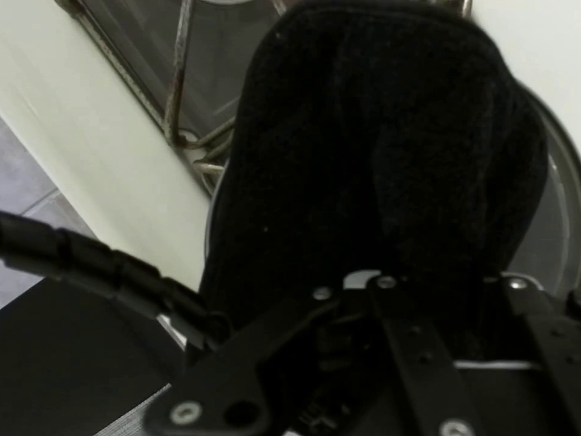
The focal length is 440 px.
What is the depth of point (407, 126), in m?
0.137
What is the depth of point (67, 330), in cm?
43.2
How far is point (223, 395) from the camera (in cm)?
8.5
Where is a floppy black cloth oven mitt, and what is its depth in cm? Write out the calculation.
Location: (385, 177)
Edge pixels: (232, 145), (535, 208)
Size in pixels = √((535 − 232)² + (208 − 145)²) = 309 px
Real size ≈ 10.7 cm
Depth = focal length × real size / size in pixels = 440 × 10.7 / 309 = 15.2 cm
